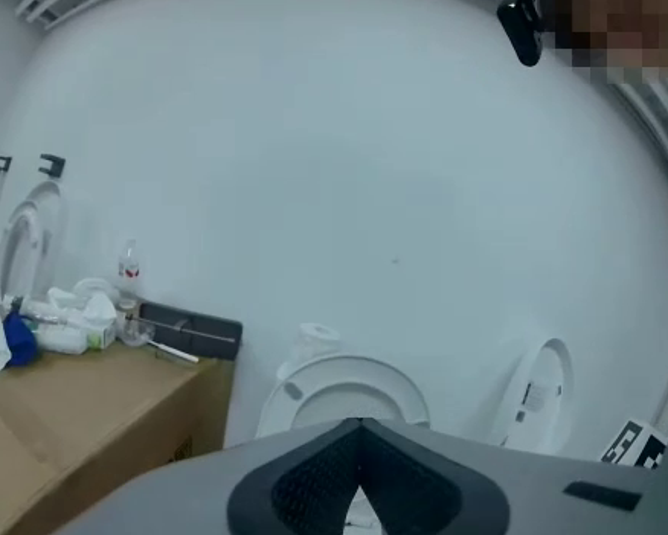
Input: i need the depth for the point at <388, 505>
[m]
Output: about 0.064 meters
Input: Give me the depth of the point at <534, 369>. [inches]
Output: about 23.3 inches
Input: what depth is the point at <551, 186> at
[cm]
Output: about 70.2 centimeters
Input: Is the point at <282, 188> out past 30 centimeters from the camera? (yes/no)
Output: yes
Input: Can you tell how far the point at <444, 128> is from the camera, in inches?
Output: about 28.4 inches
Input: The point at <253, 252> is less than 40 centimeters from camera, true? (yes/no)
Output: no
